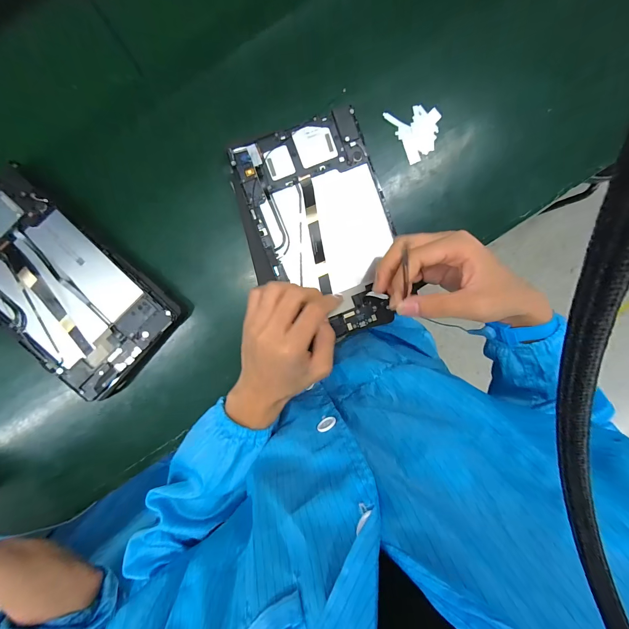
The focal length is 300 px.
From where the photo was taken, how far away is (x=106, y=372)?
0.354 m

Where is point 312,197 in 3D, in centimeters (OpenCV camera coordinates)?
(-0.3, -13.5, 34.4)

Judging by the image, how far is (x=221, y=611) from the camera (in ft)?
0.622

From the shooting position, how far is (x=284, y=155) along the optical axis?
33.9 cm

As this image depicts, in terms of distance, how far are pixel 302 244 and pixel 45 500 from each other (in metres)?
0.499

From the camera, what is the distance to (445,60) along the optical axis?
1.161 feet

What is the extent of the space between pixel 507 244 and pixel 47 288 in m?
1.342

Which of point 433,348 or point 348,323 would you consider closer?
point 348,323

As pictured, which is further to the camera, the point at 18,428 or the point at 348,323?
the point at 18,428

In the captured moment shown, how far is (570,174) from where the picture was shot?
36.8 cm

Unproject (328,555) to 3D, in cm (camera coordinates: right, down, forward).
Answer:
(0.8, 14.8, 18.3)

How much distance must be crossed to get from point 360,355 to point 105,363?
12.07 inches

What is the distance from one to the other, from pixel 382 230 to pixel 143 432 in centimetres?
40.3

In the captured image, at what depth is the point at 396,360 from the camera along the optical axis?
0.338m

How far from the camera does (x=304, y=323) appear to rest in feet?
0.932

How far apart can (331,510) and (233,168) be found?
0.344 meters

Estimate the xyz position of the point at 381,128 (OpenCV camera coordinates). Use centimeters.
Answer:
(8.0, -22.5, 36.1)

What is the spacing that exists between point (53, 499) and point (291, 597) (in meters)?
0.434

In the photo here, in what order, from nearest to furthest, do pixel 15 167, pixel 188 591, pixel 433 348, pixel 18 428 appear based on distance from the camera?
pixel 188 591 → pixel 15 167 → pixel 18 428 → pixel 433 348

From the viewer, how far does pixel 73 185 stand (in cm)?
33.2

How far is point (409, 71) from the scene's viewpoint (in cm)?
35.5

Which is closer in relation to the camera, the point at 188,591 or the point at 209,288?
the point at 188,591

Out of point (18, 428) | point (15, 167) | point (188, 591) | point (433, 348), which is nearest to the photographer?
point (188, 591)
